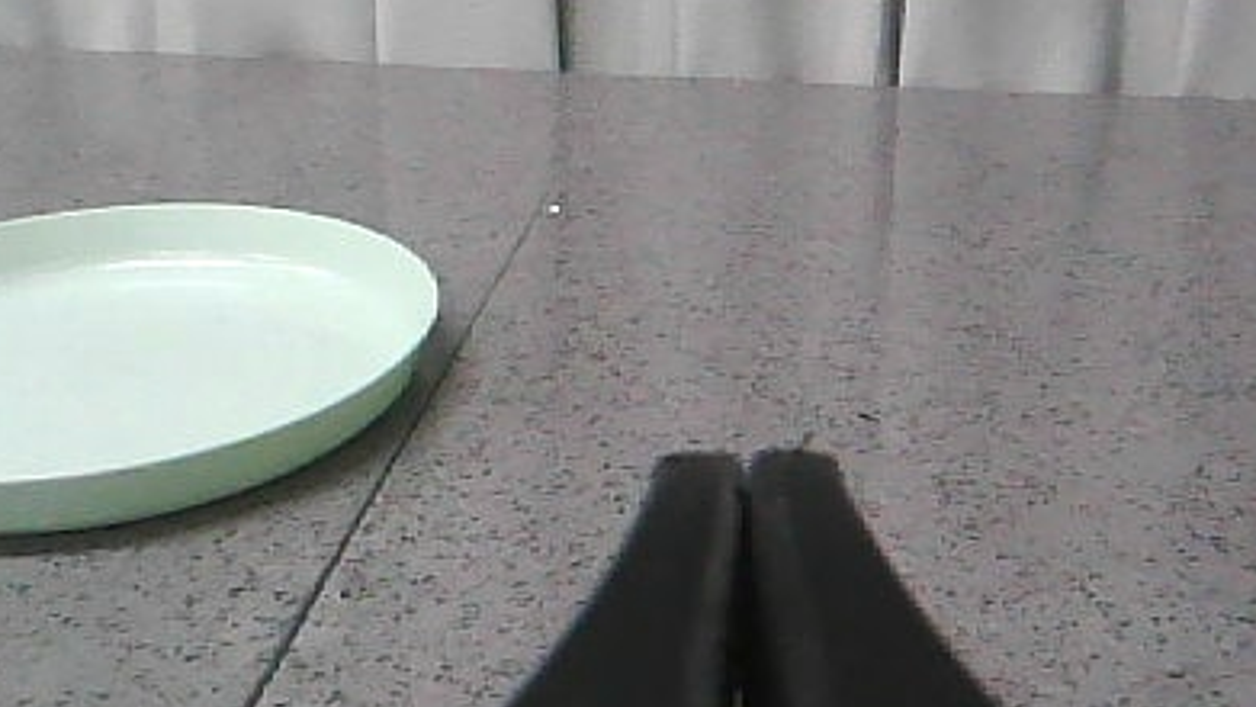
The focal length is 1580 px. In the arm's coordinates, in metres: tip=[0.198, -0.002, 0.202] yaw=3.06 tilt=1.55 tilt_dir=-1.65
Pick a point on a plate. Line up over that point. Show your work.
Plate: at (81, 361)
Going straight down, the gripper lands: below the picture
Error right in the picture ≈ -0.180 m
Error up in the picture ≈ 0.305 m
Picture right, in the arm's axes = (cos(yaw), sin(yaw)) = (cos(3.06), sin(3.06)) = (-0.997, 0.082)
Picture up, in the arm's axes = (-sin(yaw), cos(yaw)) = (-0.082, -0.997)
Move = error right × picture right + error up × picture up = -0.180 × (-0.997, 0.082) + 0.305 × (-0.082, -0.997) = (0.154, -0.319) m
Goal = tip + move = (0.198, -0.002) + (0.154, -0.319) = (0.352, -0.321) m
Distance to move = √(0.154² + (-0.319)²) = 0.354 m
Lined up to begin with (within 0.02 m)? 0.354 ≥ 0.02, so no
